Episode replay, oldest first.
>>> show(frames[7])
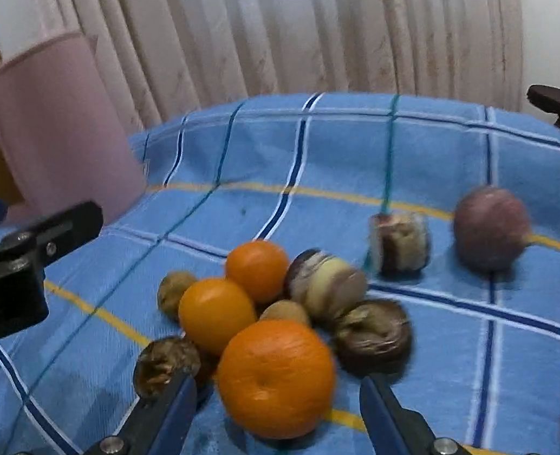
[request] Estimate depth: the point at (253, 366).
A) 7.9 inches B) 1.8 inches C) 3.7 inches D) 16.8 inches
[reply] C)
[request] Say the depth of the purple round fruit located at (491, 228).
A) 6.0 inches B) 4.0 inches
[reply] A)
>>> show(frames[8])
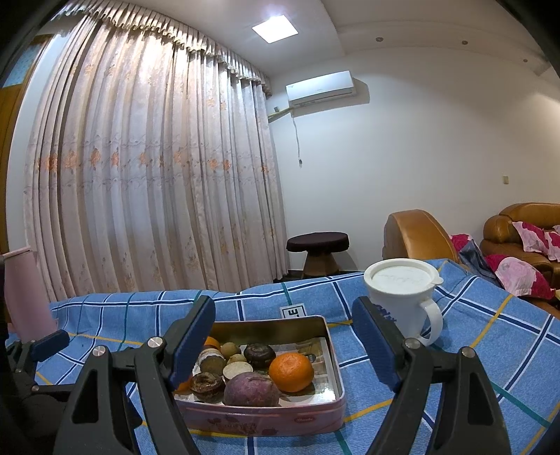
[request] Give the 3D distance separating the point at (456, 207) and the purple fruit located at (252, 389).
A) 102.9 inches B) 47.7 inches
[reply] A)
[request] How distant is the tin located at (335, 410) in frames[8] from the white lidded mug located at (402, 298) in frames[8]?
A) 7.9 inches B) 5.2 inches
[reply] B)
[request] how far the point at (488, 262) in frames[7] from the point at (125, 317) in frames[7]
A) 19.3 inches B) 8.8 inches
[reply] B)
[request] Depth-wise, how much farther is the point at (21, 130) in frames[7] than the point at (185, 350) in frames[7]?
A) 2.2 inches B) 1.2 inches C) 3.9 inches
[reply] C)
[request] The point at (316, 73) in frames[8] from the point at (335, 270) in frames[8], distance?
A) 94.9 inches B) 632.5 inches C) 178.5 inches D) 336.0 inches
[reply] A)
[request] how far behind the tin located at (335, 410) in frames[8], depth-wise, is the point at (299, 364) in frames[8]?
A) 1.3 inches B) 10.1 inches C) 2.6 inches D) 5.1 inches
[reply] C)
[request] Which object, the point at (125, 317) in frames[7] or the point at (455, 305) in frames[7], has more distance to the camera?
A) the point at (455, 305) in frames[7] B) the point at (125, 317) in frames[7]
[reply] B)
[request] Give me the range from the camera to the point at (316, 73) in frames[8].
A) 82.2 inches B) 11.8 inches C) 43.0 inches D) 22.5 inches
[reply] A)
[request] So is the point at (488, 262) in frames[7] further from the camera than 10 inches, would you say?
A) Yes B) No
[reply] B)
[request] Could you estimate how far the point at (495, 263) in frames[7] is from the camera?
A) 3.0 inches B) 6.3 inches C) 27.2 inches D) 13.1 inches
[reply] B)
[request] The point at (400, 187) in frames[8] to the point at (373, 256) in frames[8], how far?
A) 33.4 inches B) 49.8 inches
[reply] A)
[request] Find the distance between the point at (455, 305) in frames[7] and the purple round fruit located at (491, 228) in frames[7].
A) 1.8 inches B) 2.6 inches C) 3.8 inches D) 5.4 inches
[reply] A)
